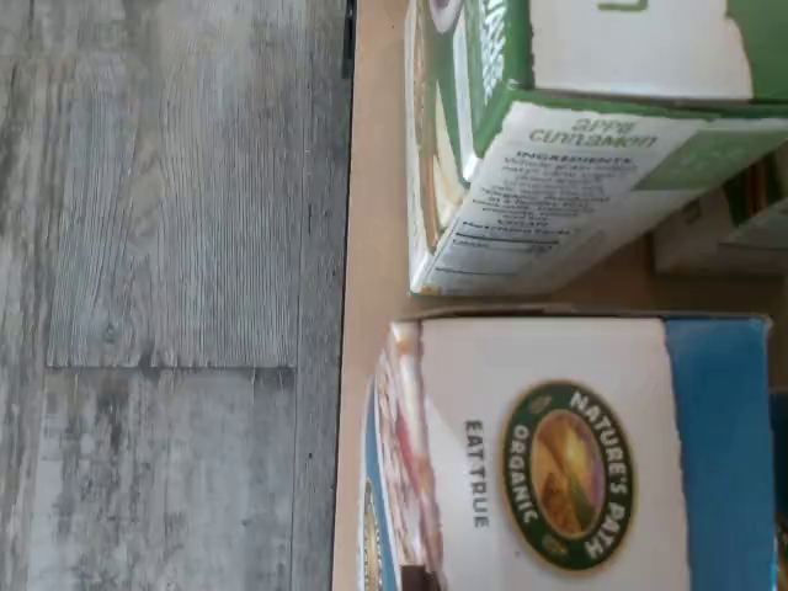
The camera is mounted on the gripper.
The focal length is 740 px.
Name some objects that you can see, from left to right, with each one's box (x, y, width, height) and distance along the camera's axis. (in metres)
- green and white box: [405, 0, 383, 294], 0.149 m
- green and white box: [655, 147, 133, 128], 0.262 m

